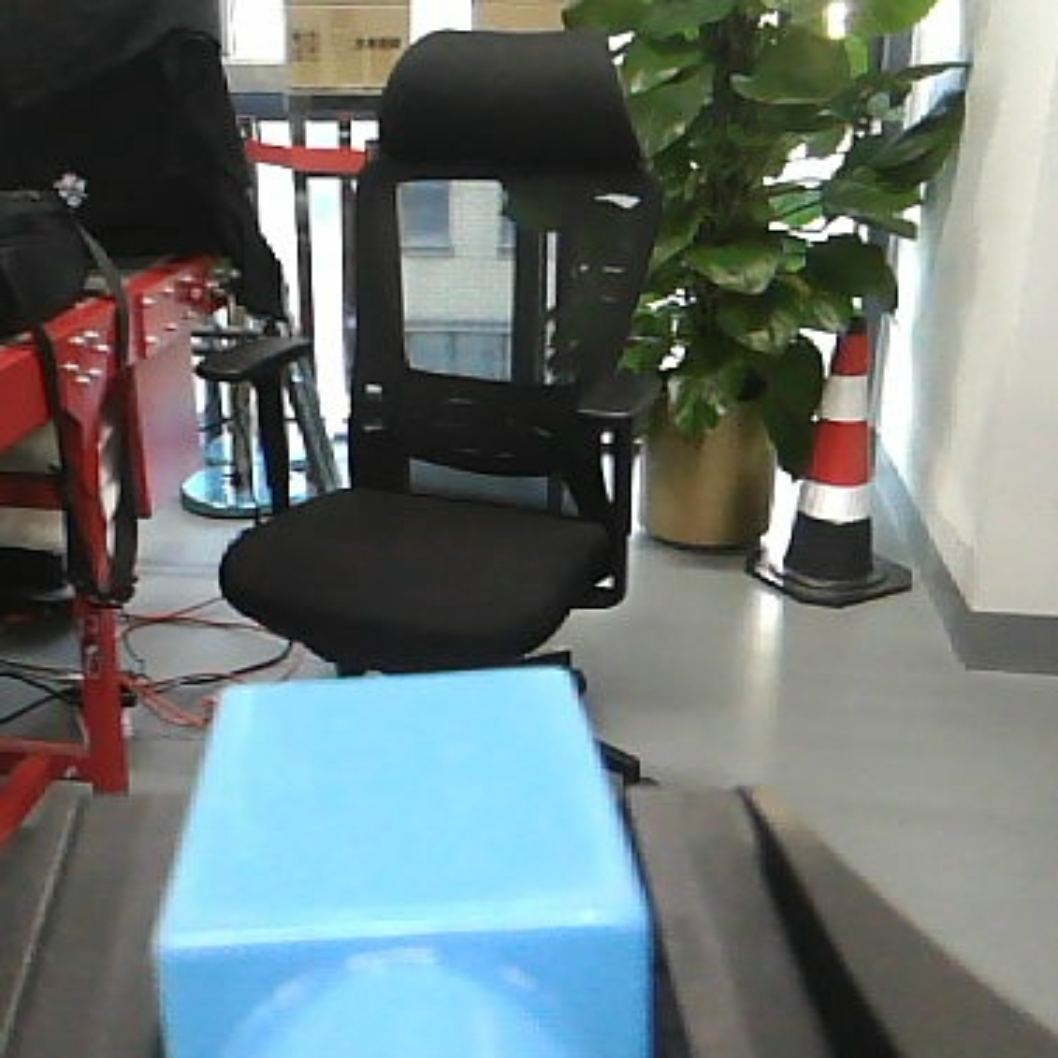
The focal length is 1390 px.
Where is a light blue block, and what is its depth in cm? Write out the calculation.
Location: (405, 927)
Opposite edges: (158, 949), (652, 949)
Size in pixels = 652 - 158 = 494 px
Real size ≈ 2.9 cm
Depth = focal length × real size / size in pixels = 1390 × 2.9 / 494 = 8.2 cm
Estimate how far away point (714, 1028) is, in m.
0.081
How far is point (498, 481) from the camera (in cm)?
216.7
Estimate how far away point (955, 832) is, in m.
1.898
